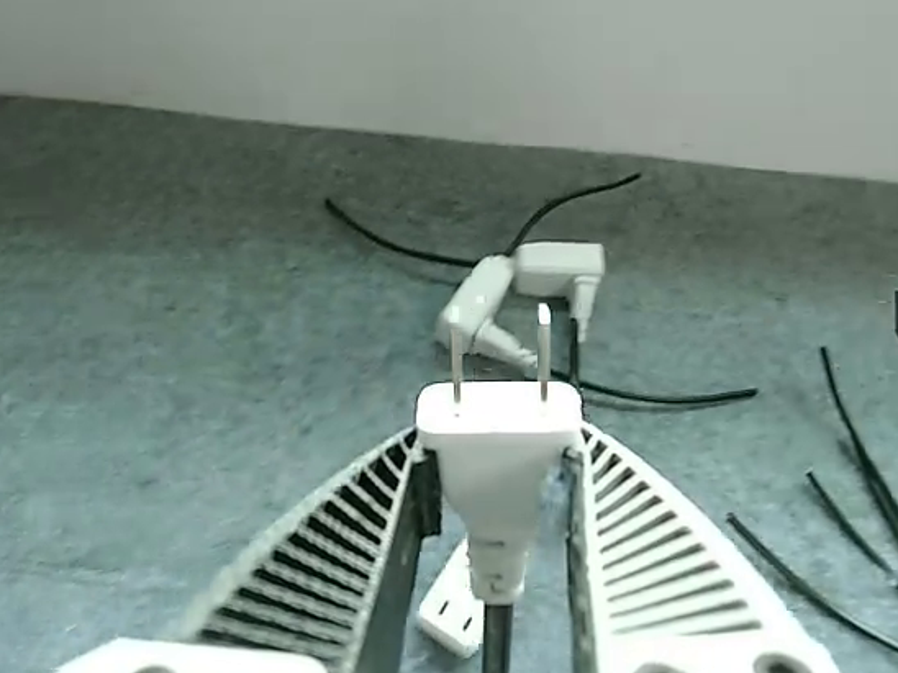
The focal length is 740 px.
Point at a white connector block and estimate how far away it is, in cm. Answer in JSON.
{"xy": [449, 611], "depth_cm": 32.6}
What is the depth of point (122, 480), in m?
0.348
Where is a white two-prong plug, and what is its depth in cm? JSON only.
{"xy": [495, 434], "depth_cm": 11.9}
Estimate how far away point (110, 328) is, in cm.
39.4
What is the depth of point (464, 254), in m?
0.448
